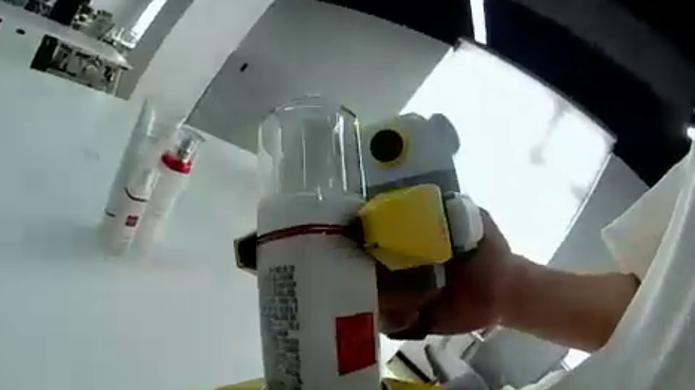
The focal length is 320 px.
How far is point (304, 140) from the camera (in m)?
0.093
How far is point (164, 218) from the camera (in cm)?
39.0
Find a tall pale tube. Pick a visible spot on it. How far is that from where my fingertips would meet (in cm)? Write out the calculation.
Where the fingertips would meet: pixel (316, 357), depth ≈ 12.4 cm
Tall pale tube: pixel (316, 277), depth ≈ 8.6 cm
Ahead = object depth - fingertip depth = 8.6 - 12.4 = -3.8 cm
Right of the fingertips ≈ 0.1 cm
Down from the fingertips ≈ -3.9 cm
Straight-line distance = √(ahead² + right² + down²) = √((-3.8)² + 0.1² + (-3.9)²) = 5.4 cm
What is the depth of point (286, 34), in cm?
306.3
